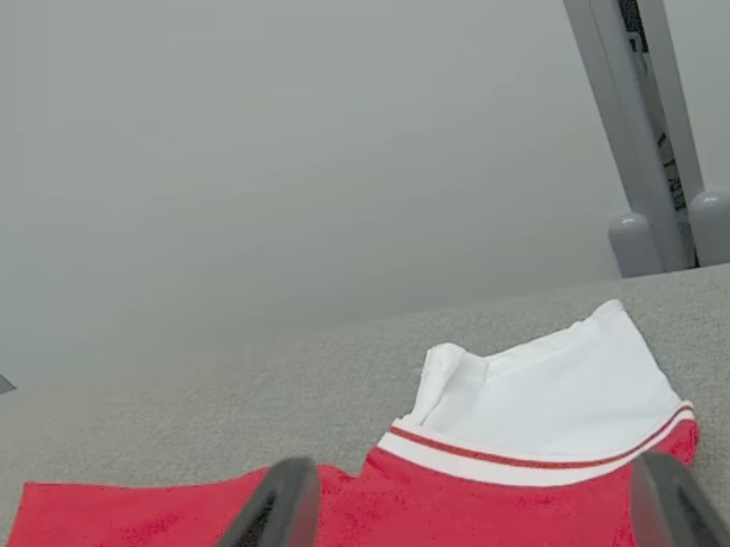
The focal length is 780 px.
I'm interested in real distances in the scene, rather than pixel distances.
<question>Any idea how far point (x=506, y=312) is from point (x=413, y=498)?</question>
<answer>roughly 15.6 cm</answer>
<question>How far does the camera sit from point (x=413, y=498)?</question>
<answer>roughly 33.0 cm</answer>
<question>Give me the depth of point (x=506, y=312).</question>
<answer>roughly 45.2 cm</answer>
